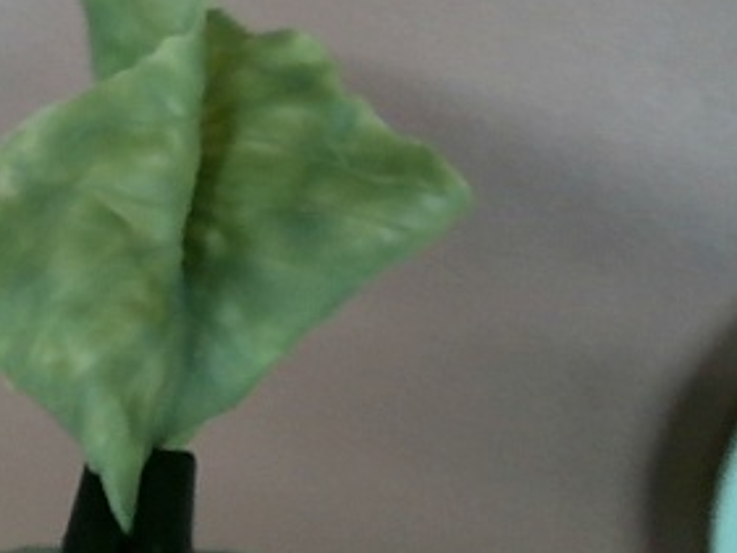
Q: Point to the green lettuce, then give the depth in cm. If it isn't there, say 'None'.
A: (x=182, y=213), 17.5 cm
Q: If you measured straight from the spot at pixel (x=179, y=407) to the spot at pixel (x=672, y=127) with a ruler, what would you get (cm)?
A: 25.7
